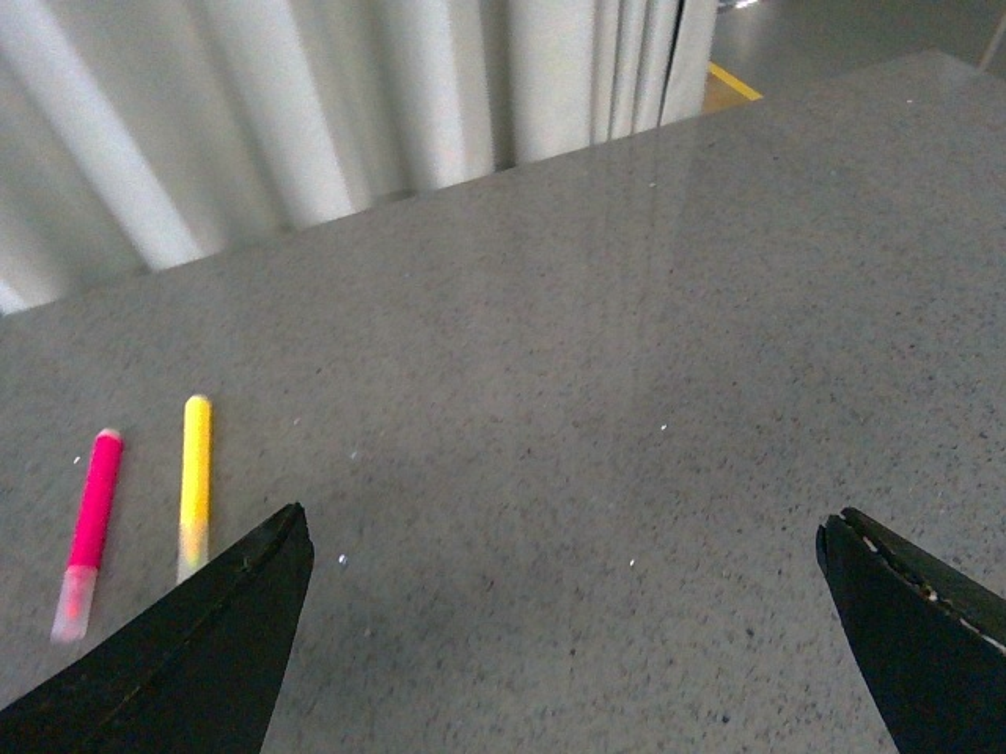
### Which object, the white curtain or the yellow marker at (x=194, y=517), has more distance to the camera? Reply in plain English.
It's the white curtain.

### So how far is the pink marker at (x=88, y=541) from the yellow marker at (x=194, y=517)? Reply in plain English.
That's roughly 59 millimeters.

